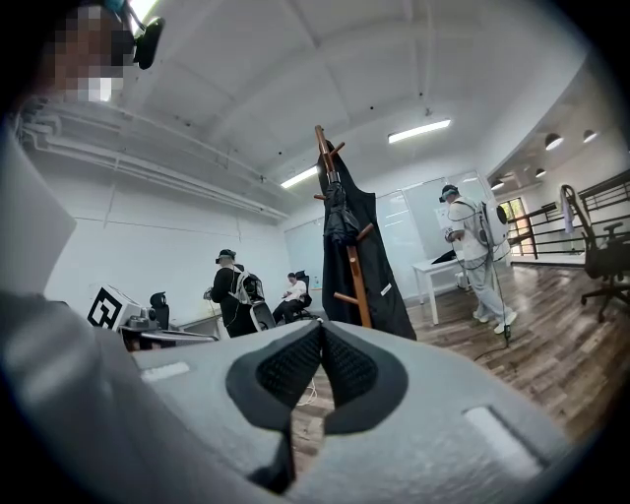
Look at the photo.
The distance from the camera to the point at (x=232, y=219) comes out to 3.13 m.
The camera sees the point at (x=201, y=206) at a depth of 2.50 m.
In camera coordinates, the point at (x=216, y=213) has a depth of 2.77 m.
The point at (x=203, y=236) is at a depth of 2.43 m.
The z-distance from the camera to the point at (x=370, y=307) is 0.49 m.
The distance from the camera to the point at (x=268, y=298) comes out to 3.36 m.
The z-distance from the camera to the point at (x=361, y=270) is 0.52 m.
